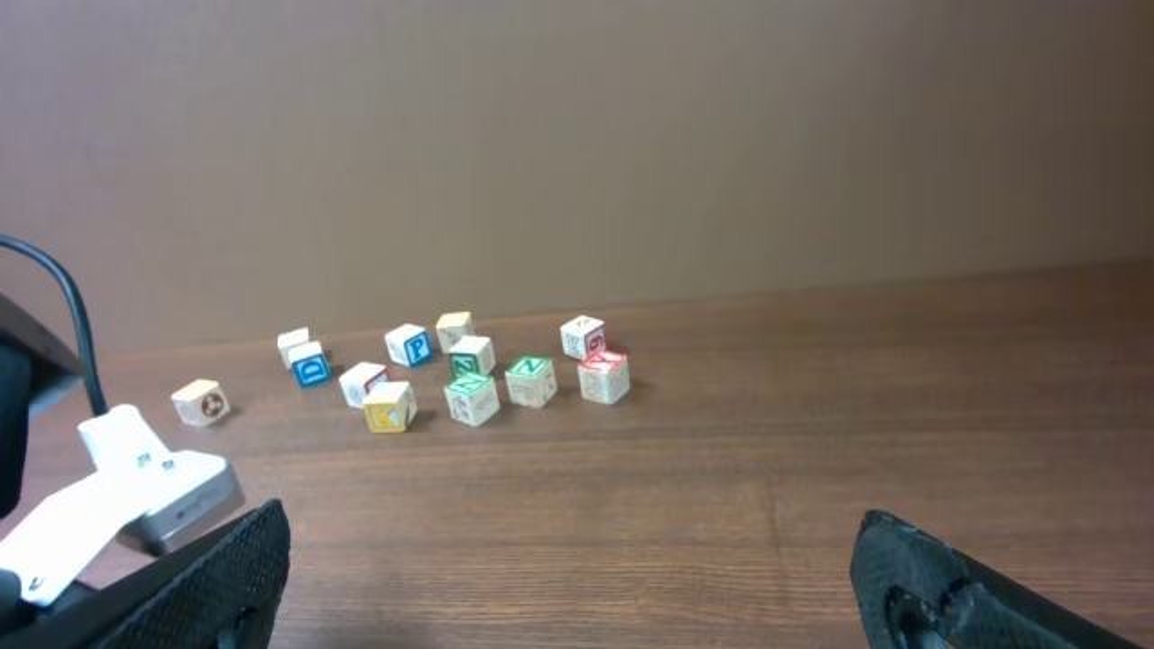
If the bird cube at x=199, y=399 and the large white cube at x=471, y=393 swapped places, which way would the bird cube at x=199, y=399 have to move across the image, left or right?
right
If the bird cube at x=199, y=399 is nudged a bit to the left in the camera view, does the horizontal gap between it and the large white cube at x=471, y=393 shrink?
no
